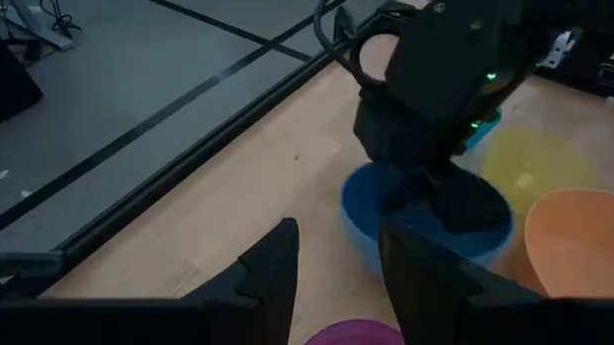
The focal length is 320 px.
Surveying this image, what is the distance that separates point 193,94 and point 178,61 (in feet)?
1.22

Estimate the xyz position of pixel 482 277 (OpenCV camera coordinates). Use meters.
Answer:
(0.036, 0.022, 0.065)

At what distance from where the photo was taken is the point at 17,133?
4.997ft

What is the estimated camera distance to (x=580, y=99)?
52.5cm

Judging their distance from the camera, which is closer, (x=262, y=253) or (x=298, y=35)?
(x=262, y=253)

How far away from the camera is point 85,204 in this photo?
1282 millimetres

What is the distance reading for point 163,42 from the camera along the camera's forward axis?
82.74 inches

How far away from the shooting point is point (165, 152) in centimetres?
147.4

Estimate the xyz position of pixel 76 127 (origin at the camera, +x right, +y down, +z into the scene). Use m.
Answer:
(-1.116, -0.216, 1.563)

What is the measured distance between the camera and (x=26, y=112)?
1621 millimetres

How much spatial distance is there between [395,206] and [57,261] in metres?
0.34

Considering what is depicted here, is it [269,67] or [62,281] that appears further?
[269,67]

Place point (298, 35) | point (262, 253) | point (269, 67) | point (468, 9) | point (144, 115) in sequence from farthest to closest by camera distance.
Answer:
1. point (298, 35)
2. point (269, 67)
3. point (144, 115)
4. point (468, 9)
5. point (262, 253)

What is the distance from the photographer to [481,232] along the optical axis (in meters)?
0.28

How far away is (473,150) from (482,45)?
12.14 inches

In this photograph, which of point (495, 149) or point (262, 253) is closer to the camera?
point (262, 253)

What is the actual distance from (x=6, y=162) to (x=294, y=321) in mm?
1707

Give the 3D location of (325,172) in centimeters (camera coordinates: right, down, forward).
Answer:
(2.4, 0.0, 41.6)

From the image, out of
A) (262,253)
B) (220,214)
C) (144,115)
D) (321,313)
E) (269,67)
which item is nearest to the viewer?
(262,253)

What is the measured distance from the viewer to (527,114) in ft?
1.63

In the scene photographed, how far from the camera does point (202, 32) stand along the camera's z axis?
2.20 m

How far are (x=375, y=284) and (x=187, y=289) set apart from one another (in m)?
0.19

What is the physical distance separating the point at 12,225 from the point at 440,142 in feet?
5.11
